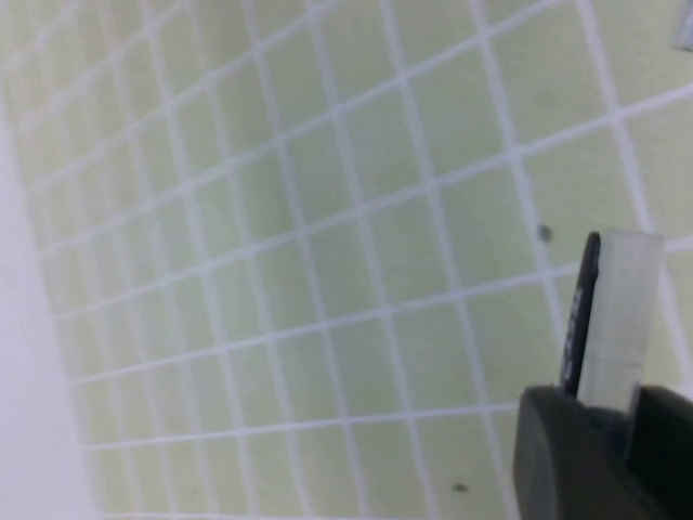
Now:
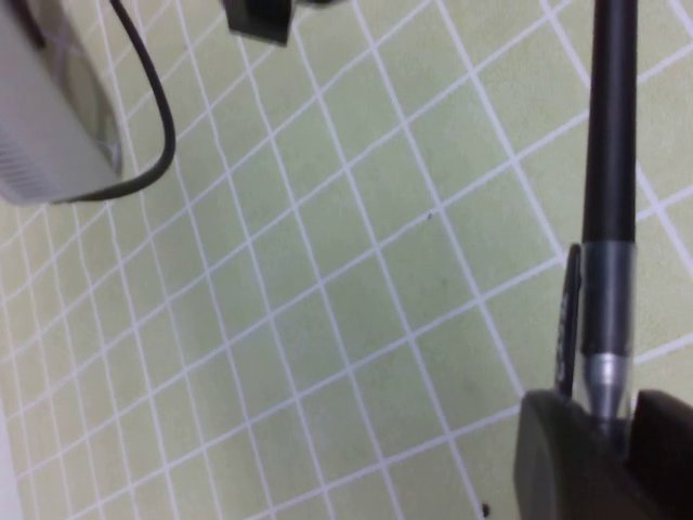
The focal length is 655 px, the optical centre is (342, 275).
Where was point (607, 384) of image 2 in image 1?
moved
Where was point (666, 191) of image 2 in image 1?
out of view
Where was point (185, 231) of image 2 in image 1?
out of view
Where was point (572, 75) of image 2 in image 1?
out of view
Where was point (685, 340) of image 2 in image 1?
out of view
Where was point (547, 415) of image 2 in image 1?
on the gripper
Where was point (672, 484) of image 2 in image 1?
on the gripper
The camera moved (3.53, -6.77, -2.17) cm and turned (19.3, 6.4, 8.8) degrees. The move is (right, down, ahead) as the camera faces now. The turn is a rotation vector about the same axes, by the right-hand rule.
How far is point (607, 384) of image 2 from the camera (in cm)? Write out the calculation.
Same point in image 1: it moved, so can't triangulate
Depth by eye ≈ 10.1 cm
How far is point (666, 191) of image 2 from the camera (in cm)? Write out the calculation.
Same point in image 1: out of view, so can't triangulate
Depth by eye ≈ 25.1 cm
